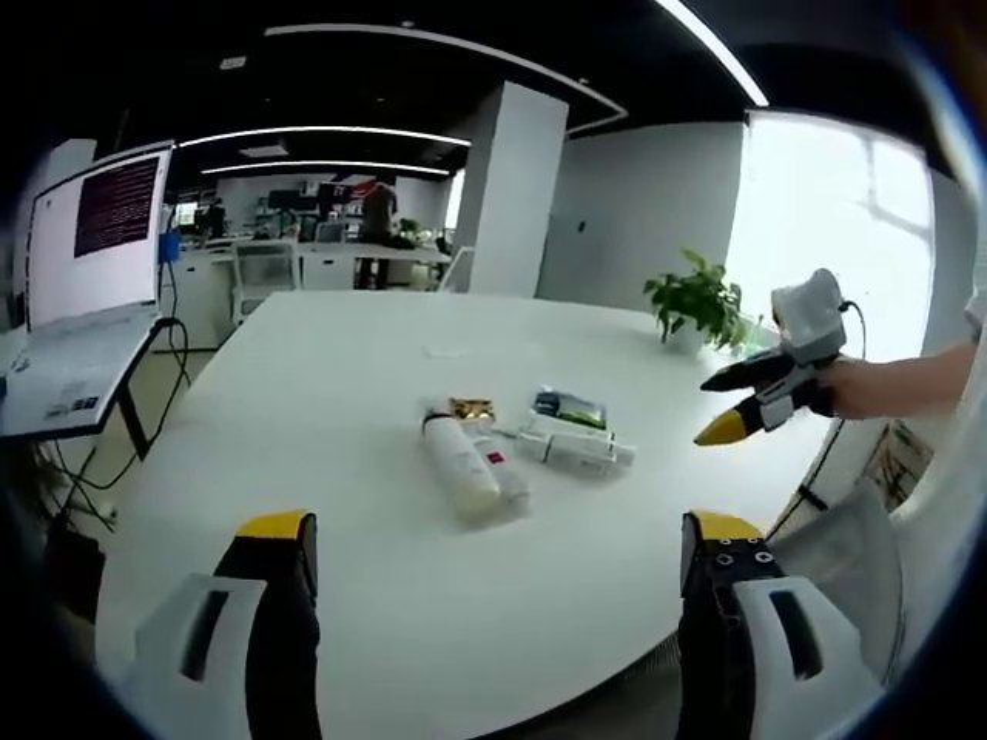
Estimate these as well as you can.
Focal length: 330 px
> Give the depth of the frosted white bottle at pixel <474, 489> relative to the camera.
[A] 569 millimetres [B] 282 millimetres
[B]
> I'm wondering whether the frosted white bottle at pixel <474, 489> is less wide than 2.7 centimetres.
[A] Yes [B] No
[B]
